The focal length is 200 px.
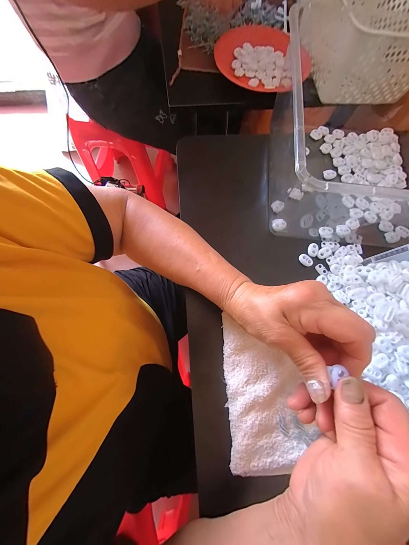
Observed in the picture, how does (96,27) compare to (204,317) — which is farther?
(96,27)

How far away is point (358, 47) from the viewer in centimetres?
34.5

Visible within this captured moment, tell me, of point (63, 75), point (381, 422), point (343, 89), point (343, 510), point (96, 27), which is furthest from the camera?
point (63, 75)

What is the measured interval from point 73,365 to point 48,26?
2.619 ft

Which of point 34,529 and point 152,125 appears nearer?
point 34,529

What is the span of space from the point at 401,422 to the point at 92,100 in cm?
96.4

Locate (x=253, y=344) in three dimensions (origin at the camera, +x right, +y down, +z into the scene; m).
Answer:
(0.064, 0.095, 0.261)

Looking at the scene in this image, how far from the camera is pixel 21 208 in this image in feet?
0.544

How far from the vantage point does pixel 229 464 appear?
0.233 meters

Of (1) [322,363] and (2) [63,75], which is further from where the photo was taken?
(2) [63,75]

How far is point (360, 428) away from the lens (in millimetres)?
140

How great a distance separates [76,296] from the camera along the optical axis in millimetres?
188

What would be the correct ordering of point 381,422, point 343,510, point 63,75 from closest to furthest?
point 343,510 → point 381,422 → point 63,75

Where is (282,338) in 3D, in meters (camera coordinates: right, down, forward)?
(0.065, 0.056, 0.165)

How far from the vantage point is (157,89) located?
63.0 centimetres

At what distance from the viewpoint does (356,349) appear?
5.89 inches

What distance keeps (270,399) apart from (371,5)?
91.1cm

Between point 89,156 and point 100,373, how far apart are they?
106.3 cm

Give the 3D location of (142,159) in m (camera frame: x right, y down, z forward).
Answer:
(-0.313, -0.568, 0.997)

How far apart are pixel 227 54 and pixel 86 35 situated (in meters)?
0.386

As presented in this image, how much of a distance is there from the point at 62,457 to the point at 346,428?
0.710ft

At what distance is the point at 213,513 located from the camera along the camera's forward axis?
21.4 centimetres

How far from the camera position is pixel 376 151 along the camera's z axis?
37.8 cm
